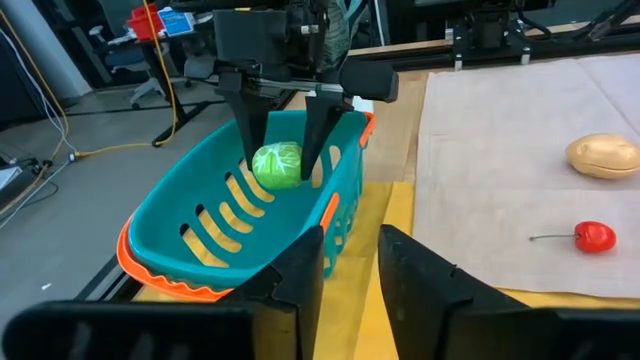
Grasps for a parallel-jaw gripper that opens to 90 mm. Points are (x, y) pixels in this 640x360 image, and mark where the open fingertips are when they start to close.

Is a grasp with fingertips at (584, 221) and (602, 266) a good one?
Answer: Yes

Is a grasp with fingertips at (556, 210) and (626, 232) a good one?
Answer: No

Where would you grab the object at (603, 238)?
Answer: [[556, 229], [631, 255]]

